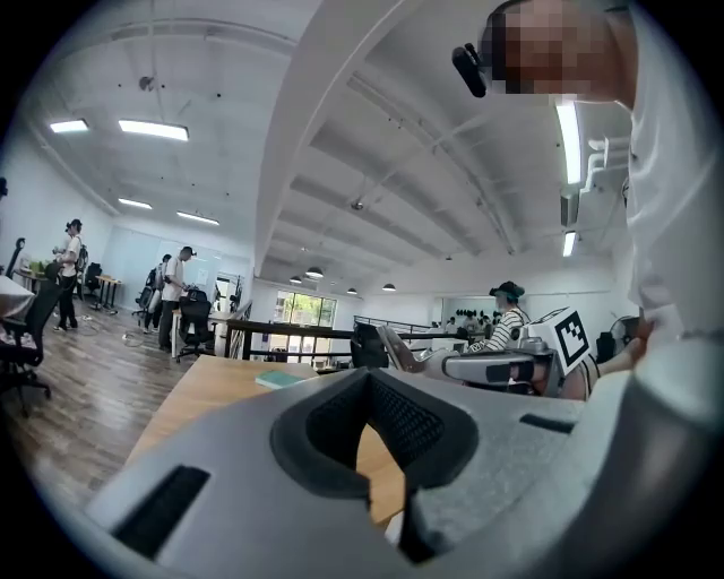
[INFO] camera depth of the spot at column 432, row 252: 576cm
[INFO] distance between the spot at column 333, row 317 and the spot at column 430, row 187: 493cm
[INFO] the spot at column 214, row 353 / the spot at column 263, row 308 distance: 307cm
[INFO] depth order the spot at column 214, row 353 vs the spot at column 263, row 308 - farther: the spot at column 263, row 308
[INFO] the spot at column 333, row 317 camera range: 601cm
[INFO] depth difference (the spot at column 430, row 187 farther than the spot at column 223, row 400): 242cm
